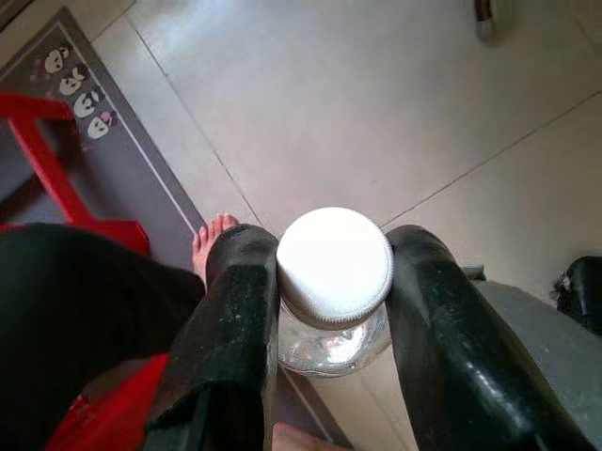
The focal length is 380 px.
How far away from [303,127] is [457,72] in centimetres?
26.6

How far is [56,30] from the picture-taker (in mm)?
730

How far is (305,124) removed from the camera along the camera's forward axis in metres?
0.669

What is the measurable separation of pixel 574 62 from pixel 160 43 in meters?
0.697

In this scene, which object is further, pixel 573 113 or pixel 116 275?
pixel 573 113

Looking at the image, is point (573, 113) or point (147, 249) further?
point (147, 249)

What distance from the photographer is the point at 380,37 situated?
635 mm

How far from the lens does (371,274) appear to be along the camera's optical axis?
0.084 metres

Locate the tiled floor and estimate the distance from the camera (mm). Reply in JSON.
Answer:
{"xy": [376, 104], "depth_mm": 646}

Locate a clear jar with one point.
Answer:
[335,299]

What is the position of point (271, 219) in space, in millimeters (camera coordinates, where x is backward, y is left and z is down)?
(-695, 64, -9)

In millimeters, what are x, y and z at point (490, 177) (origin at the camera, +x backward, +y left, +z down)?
(-625, -299, -77)

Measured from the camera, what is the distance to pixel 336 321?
8.3cm

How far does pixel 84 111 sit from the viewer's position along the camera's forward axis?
73.0 centimetres

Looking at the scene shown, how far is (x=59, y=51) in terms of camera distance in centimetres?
73.2

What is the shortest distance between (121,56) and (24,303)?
0.618 m

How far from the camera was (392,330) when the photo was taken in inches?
3.43

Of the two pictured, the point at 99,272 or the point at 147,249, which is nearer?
the point at 99,272

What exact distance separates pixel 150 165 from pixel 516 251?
0.663 meters
